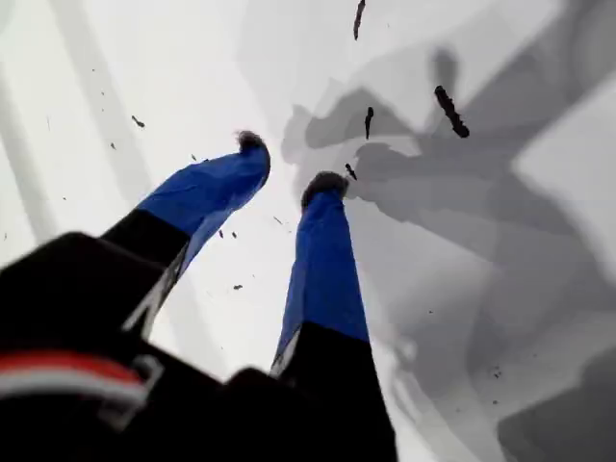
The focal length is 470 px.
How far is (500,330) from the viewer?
15.5 centimetres

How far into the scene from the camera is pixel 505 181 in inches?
5.40

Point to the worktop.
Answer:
[116, 87]

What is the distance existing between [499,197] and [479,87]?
0.106 feet

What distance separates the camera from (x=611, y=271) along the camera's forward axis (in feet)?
0.422

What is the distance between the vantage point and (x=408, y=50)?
0.141m

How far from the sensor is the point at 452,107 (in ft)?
0.456

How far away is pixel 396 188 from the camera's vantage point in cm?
16.1

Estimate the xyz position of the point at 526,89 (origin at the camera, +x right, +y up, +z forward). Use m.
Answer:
(0.058, 0.037, 0.125)

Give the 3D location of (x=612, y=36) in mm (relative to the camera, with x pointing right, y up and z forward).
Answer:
(71, 45, 110)

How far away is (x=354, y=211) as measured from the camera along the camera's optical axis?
0.573ft

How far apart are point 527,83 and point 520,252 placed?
0.049 meters

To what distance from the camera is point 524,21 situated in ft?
0.395
